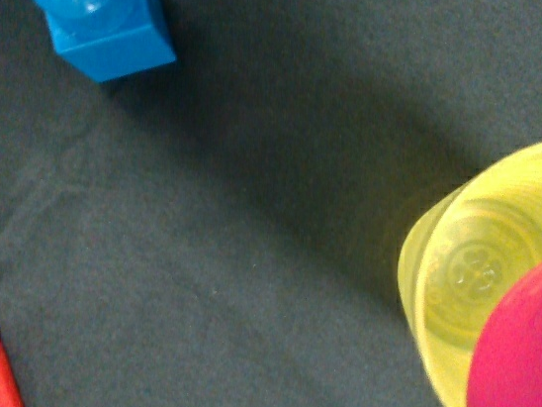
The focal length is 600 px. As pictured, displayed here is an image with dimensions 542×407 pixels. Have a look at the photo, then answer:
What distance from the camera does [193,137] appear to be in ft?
0.73

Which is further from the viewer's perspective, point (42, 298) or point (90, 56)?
point (42, 298)

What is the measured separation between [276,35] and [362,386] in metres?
0.13

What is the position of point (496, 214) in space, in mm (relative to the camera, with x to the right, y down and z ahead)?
(80, 4, 213)

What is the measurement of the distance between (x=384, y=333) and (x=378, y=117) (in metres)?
0.08

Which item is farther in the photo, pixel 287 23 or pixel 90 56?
pixel 287 23

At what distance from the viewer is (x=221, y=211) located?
0.724 feet

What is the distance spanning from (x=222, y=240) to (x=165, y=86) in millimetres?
60

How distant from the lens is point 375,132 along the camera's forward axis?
0.22m

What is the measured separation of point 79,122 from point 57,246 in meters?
0.05

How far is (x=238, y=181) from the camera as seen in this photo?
0.22 meters

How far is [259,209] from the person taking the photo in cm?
22.0

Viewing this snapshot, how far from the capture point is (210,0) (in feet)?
0.73

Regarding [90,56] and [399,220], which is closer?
[90,56]

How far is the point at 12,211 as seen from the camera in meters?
0.22

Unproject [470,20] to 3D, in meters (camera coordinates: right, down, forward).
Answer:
(0.072, -0.066, 0.219)

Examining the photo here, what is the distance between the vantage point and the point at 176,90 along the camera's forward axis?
0.730 feet

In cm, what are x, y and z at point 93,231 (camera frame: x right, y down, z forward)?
(-6.5, 1.0, 22.3)

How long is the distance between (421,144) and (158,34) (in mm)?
99

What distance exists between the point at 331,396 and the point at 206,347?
4.9cm

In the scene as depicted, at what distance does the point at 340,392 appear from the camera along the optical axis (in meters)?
0.22
